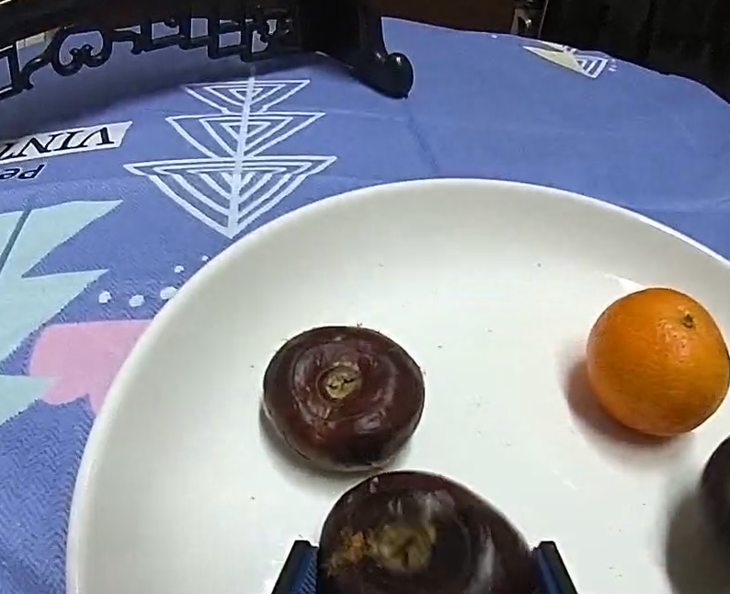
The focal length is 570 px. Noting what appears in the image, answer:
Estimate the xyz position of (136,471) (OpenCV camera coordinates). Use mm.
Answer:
(-51, 36, 113)

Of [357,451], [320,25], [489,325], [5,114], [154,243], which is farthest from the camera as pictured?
[320,25]

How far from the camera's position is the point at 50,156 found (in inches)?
10.91

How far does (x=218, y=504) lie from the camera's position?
126 millimetres

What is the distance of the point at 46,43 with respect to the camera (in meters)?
0.27

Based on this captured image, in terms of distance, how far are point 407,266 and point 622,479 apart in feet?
0.32

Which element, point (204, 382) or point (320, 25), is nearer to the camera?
point (204, 382)

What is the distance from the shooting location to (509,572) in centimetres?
10.2

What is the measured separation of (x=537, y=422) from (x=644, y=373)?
1.44 inches

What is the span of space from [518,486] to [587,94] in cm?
39.1

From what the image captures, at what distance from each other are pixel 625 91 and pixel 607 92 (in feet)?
0.11

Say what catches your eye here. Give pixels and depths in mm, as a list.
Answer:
- orange mandarin (657,360): 140 mm
- round painted screen (82,51): 285 mm
- white plate (478,246): 200 mm

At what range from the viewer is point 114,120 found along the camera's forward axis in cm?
31.2

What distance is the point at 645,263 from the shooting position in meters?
0.20

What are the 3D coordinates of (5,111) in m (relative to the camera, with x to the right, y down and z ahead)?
(-0.244, -0.140, 0.317)

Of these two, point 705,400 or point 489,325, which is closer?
point 705,400

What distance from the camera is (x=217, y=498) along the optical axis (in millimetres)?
127

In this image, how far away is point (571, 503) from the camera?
0.14 metres
